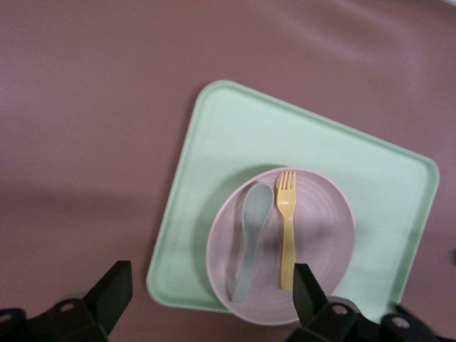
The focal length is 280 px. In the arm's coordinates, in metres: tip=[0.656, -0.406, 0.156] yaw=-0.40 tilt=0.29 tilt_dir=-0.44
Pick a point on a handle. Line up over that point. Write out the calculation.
Handle: pixel (288, 252)
Going straight down, the gripper lands at: (182, 216)
Offset right in the image ≈ 0.129 m
Offset up in the image ≈ -0.055 m
Image right, in the arm's axes = (cos(yaw), sin(yaw)) = (cos(-0.40), sin(-0.40)) = (0.921, -0.389)
Image up, in the arm's axes = (-sin(yaw), cos(yaw)) = (0.389, 0.921)
Move = offset right · image right + offset up · image up = 0.129 · (0.921, -0.389) + (-0.055) · (0.389, 0.921) = (0.097, -0.101) m
Target = tip + move = (0.656, -0.406) + (0.097, -0.101) = (0.753, -0.507) m
Distance to move = √(0.097² + (-0.101)²) = 0.140 m
Already lined up (within 0.02 m)? 0.140 ≥ 0.02, so no
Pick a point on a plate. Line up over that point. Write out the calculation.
Plate: pixel (323, 216)
Going straight down, the gripper lands at: (182, 216)
Offset right in the image ≈ 0.182 m
Offset up in the image ≈ -0.017 m
Image right, in the arm's axes = (cos(yaw), sin(yaw)) = (cos(-0.40), sin(-0.40)) = (0.921, -0.389)
Image up, in the arm's axes = (-sin(yaw), cos(yaw)) = (0.389, 0.921)
Move = offset right · image right + offset up · image up = 0.182 · (0.921, -0.389) + (-0.017) · (0.389, 0.921) = (0.161, -0.086) m
Target = tip + move = (0.656, -0.406) + (0.161, -0.086) = (0.817, -0.492) m
Distance to move = √(0.161² + (-0.086)²) = 0.183 m
Already lined up (within 0.02 m)? 0.183 ≥ 0.02, so no
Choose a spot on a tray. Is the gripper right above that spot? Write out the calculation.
Tray: pixel (244, 133)
Going straight down, the gripper lands at: (182, 216)
Offset right in the image ≈ 0.077 m
Offset up in the image ≈ 0.092 m
Image right, in the arm's axes = (cos(yaw), sin(yaw)) = (cos(-0.40), sin(-0.40)) = (0.921, -0.389)
Image up, in the arm's axes = (-sin(yaw), cos(yaw)) = (0.389, 0.921)
Move = offset right · image right + offset up · image up = 0.077 · (0.921, -0.389) + 0.092 · (0.389, 0.921) = (0.107, 0.055) m
Target = tip + move = (0.656, -0.406) + (0.107, 0.055) = (0.763, -0.351) m
Distance to move = √(0.107² + 0.055²) = 0.120 m
Lined up (within 0.02 m)? 0.120 ≥ 0.02, so no
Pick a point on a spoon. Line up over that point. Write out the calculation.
Spoon: pixel (258, 202)
Going straight down, the gripper lands at: (182, 216)
Offset right in the image ≈ 0.089 m
Offset up in the image ≈ 0.011 m
Image right, in the arm's axes = (cos(yaw), sin(yaw)) = (cos(-0.40), sin(-0.40)) = (0.921, -0.389)
Image up, in the arm's axes = (-sin(yaw), cos(yaw)) = (0.389, 0.921)
Move = offset right · image right + offset up · image up = 0.089 · (0.921, -0.389) + 0.011 · (0.389, 0.921) = (0.086, -0.024) m
Target = tip + move = (0.656, -0.406) + (0.086, -0.024) = (0.742, -0.430) m
Distance to move = √(0.086² + (-0.024)²) = 0.089 m
Already lined up (within 0.02 m)? 0.089 ≥ 0.02, so no
